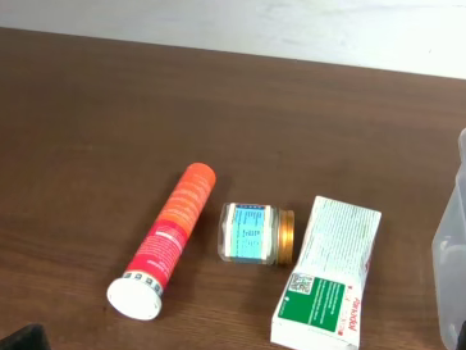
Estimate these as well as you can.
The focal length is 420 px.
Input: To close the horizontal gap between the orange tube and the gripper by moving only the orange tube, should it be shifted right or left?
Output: Right.
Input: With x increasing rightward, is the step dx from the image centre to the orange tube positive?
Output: No.
